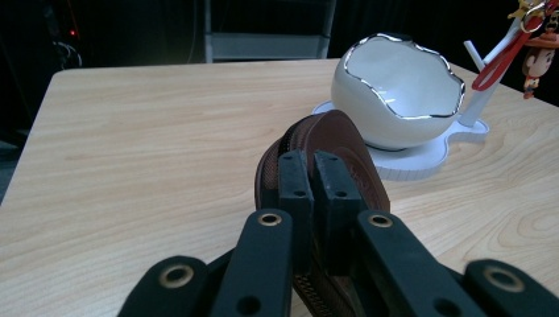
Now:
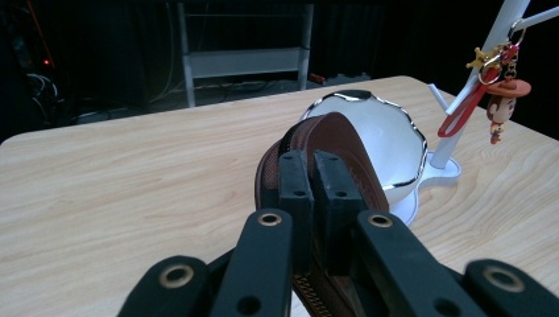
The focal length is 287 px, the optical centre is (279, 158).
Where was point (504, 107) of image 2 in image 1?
[542, 60]
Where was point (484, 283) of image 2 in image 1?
on the gripper
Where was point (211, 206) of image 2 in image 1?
[251, 137]
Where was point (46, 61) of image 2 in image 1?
[73, 32]
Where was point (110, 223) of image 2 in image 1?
[159, 141]
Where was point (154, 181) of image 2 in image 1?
[197, 114]
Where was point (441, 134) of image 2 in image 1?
[474, 86]
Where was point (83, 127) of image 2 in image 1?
[126, 69]
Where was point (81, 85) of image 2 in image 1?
[103, 58]
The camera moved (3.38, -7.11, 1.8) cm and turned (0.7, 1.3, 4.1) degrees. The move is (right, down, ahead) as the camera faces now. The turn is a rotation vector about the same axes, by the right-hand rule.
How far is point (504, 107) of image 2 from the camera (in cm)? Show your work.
In image 1: (542, 60)
Lens distortion: small
With the camera's turn undone = (542, 60) rotated by (-0.7, -1.3, -4.1) degrees = (522, 48)
Disparity in y = 48 − 107 = -59 px
Pixels from centre = 48 − 158 = -110 px
Depth = (focal length × move down − pixels from centre × move ahead) / disparity = (287 × (-7.11) − (-110) × 1.8) / (-59) = (-2040.57 − (-198)) / (-59) = -1842.57 / (-59) = 31.2 cm
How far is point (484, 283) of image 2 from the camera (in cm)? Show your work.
In image 1: it moves with the camera, so can't triangulate
Depth by eye ≈ 5.4 cm
